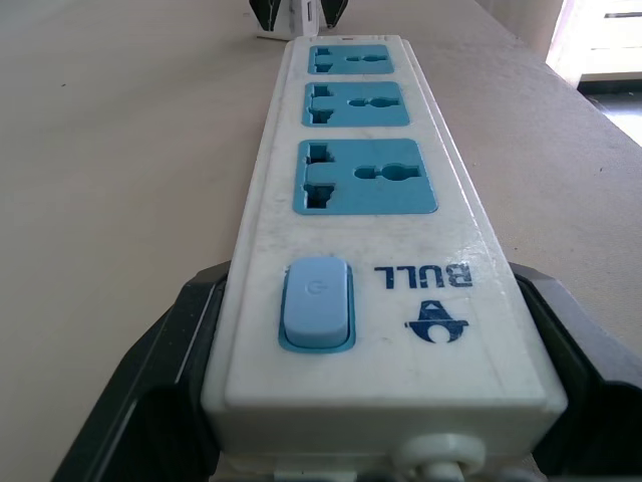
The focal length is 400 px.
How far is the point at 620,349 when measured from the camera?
0.199ft

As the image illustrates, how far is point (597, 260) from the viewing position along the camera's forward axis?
12.1cm

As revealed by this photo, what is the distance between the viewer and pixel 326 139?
11.0cm

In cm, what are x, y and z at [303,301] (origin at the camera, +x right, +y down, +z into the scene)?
(-0.3, 1.0, 6.5)

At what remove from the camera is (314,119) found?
0.127m

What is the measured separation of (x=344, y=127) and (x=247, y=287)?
6.4 centimetres

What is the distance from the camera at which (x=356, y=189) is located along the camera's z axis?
92 millimetres

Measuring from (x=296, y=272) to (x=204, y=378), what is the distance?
0.075 feet

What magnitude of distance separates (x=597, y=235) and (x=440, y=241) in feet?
0.275

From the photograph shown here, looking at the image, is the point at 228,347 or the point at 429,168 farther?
the point at 429,168

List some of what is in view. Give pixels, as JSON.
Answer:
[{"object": "charger", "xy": [303, 13]}]

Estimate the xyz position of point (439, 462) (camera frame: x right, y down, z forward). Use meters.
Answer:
(0.018, 0.034, 0.061)

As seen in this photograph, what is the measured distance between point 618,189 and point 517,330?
0.116 metres

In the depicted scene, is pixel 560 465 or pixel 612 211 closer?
pixel 560 465

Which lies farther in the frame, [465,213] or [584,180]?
[584,180]

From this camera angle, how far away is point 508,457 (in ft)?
0.216

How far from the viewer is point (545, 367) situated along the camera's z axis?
61 mm

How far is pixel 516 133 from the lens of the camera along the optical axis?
0.573 ft
